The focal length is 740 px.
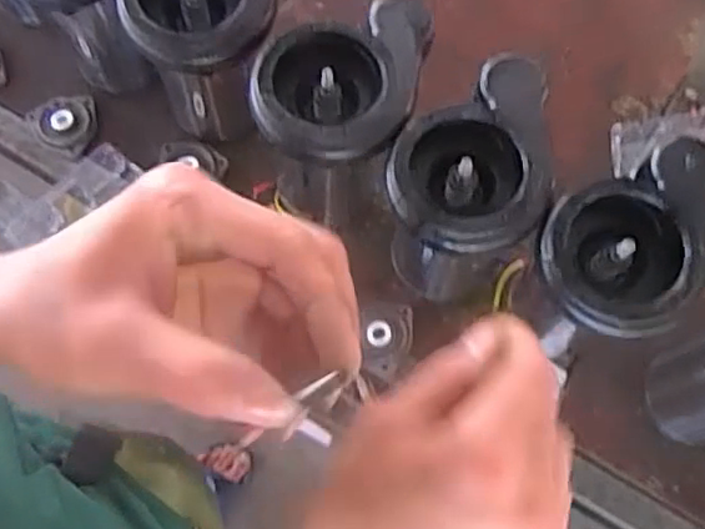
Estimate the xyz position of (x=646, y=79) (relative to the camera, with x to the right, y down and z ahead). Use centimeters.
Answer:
(31.3, -19.6, 80.6)

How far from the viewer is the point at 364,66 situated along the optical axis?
0.614m

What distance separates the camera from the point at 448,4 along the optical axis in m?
0.870

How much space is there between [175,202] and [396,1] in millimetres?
426

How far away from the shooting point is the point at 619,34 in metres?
0.827

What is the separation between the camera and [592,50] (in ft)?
2.683

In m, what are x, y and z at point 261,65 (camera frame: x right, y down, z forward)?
(-0.072, -0.155, 0.586)

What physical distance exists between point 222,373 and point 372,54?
0.433 metres

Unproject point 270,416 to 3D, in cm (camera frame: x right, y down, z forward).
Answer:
(-2.6, 4.7, 22.7)

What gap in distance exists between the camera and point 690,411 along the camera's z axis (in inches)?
24.55

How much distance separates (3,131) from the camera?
78.0cm

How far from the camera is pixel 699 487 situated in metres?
0.673

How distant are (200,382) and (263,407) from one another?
0.068 feet

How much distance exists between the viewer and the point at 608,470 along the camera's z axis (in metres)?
0.670

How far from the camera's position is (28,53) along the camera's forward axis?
803mm

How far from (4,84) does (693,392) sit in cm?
73.5

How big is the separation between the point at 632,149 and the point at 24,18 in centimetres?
66.0

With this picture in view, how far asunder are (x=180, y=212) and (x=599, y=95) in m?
0.660
